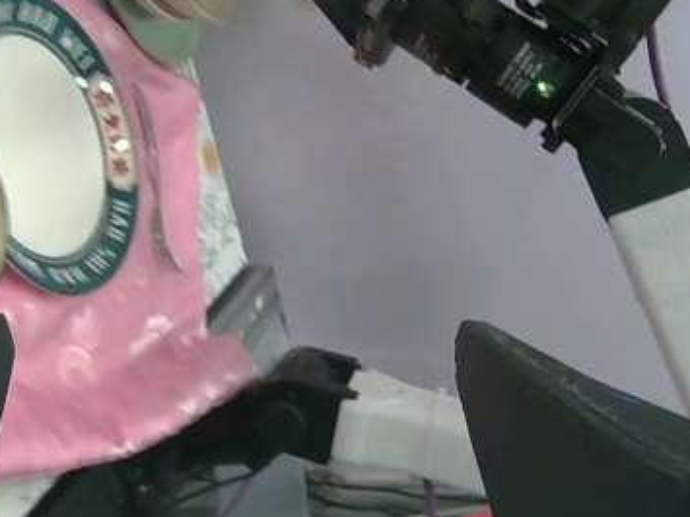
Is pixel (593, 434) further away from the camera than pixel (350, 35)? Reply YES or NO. NO
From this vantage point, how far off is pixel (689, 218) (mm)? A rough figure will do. 481mm
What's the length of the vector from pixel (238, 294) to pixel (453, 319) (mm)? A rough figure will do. 240mm
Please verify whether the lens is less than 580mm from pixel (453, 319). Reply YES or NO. NO
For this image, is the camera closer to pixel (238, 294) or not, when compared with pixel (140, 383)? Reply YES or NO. NO
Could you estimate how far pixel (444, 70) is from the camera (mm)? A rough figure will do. 501mm
